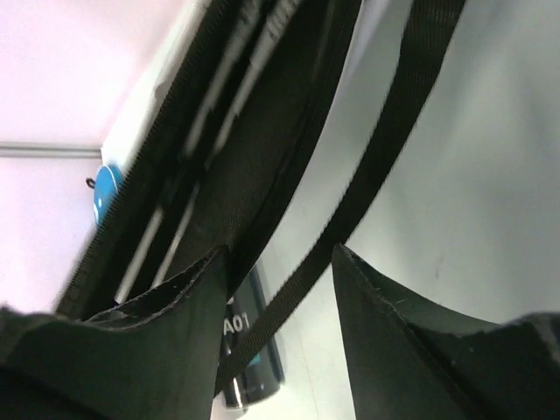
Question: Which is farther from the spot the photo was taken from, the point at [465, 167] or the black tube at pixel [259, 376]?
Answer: the black tube at pixel [259, 376]

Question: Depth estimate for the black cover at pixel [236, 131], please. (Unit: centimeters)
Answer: roughly 19.2 cm

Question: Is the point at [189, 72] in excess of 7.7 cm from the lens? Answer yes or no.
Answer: yes

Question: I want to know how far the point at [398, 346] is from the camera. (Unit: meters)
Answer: roughly 0.063 m

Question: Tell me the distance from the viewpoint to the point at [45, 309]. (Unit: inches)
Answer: roughly 32.2 in

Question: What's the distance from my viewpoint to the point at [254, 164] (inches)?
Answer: roughly 7.1 in

